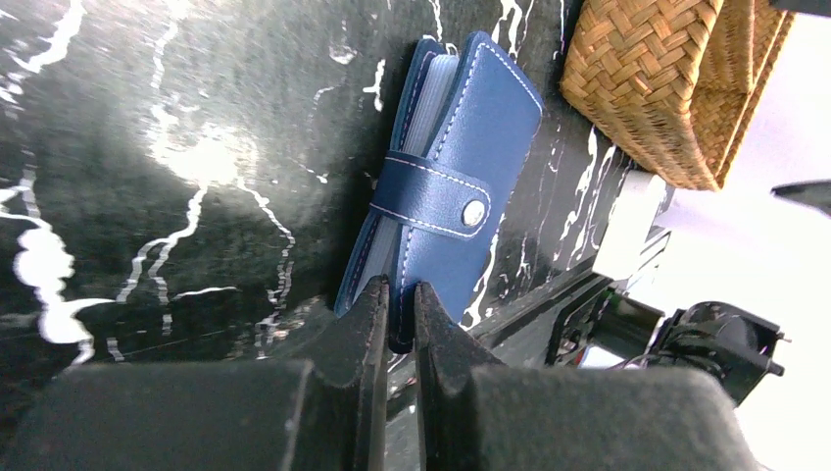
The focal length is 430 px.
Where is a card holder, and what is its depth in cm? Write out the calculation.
Location: (468, 115)
Edge pixels: (390, 346), (492, 41)
Size in pixels = √((492 − 390)² + (346 − 41)²) = 322 px
Physical size ≈ 10.1 cm
Depth = focal length × physical size ÷ size in pixels = 430 × 10.1 ÷ 322 = 13.5 cm
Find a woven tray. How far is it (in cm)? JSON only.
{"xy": [670, 59], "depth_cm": 19.1}
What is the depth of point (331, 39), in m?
0.122
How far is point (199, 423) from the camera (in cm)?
3.1
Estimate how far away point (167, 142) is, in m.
0.099
